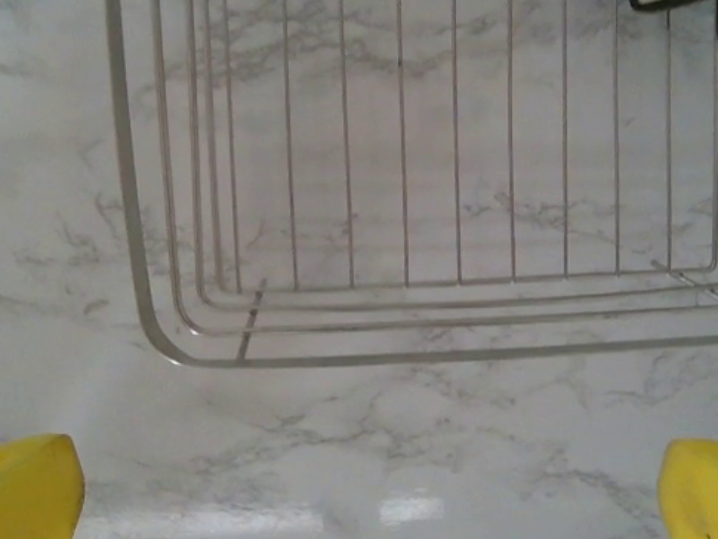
| the point at (185,59) distance from viewpoint | 32 centimetres |
| measured depth of the point at (465,499) | 36 centimetres |
| the point at (34,298) camera distance | 33 centimetres |
